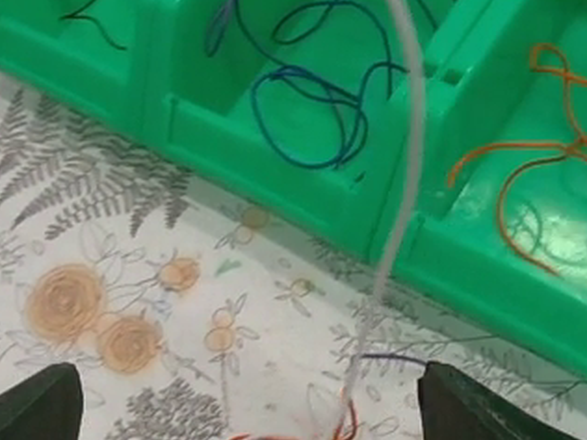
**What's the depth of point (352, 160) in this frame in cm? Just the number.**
35

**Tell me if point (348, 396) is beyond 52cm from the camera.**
No.

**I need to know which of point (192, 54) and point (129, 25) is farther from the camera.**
point (129, 25)

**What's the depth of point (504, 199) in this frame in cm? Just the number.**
32

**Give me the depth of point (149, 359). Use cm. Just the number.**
32

